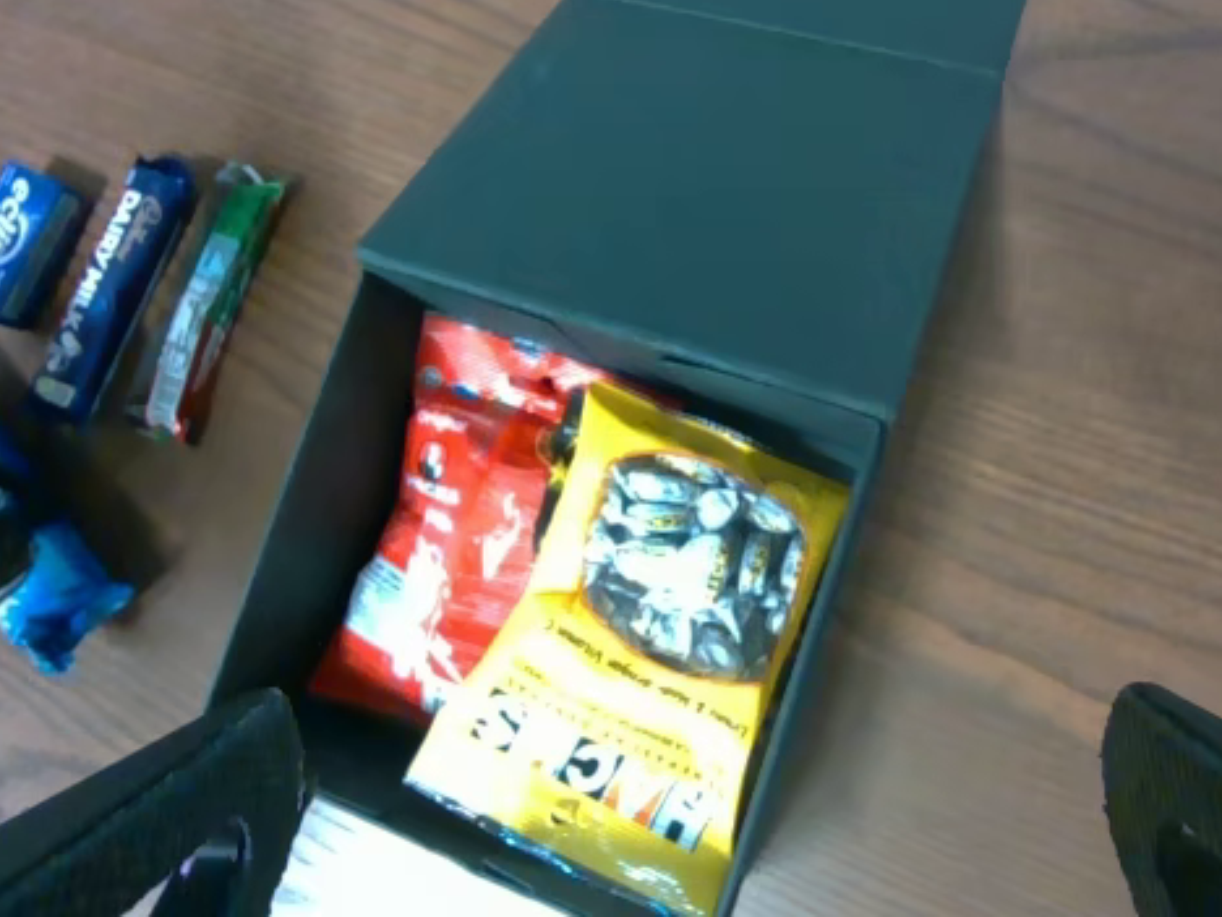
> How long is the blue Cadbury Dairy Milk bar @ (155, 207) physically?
13.8 centimeters
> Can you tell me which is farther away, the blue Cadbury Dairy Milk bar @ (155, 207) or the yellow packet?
the blue Cadbury Dairy Milk bar
